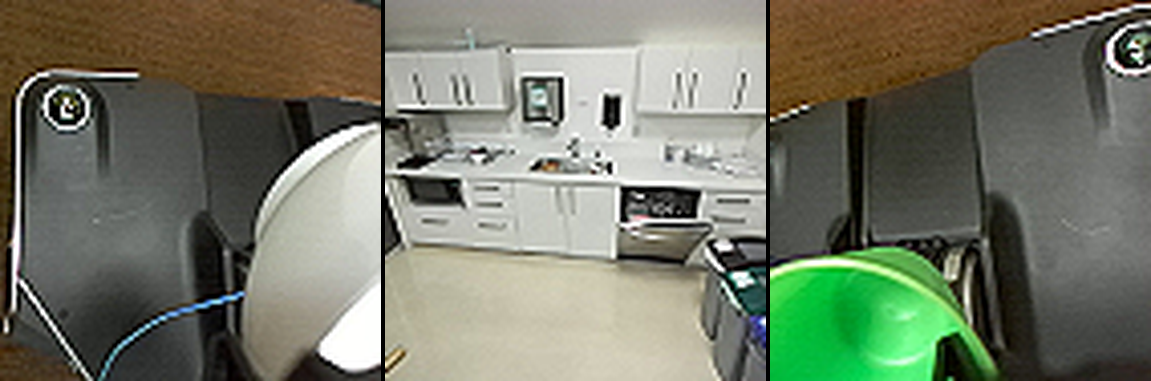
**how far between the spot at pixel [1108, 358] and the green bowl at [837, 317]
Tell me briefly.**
Best guess: 299 mm.

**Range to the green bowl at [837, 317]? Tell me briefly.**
About 171 mm from the camera.

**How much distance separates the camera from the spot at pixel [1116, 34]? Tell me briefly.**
Somewhere near 405 mm.

